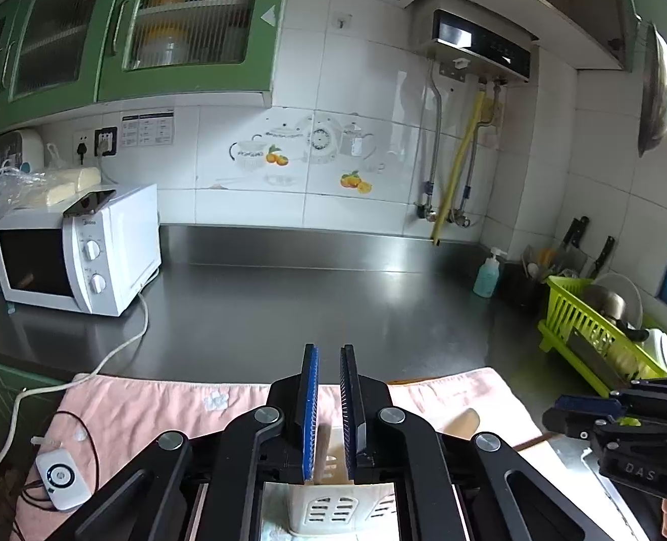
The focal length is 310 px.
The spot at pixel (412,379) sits 53 centimeters from the camera.
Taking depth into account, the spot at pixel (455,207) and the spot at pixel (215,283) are 80 centimeters apart.
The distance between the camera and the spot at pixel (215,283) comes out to 79 centimeters.
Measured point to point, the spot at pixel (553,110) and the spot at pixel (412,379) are 97 centimeters apart.
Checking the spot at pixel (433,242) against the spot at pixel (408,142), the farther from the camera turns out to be the spot at pixel (433,242).
